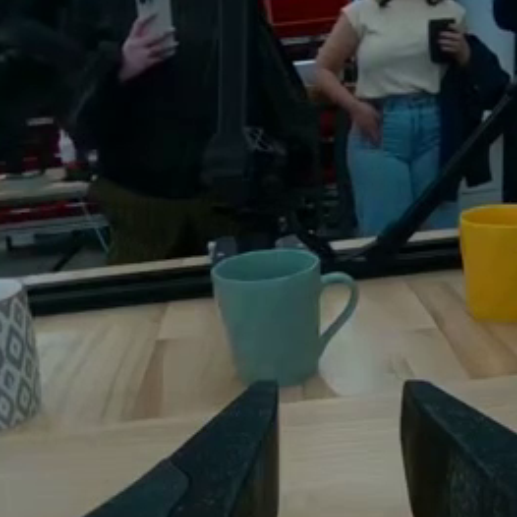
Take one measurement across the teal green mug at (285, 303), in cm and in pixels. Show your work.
Real span ~ 11.7 cm
Edge pixels: (285, 250), (285, 384)
Span in the image = 384 - 250 = 134 px
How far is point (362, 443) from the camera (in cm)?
35.8
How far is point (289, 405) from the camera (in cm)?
40.7
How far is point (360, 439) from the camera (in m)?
0.362
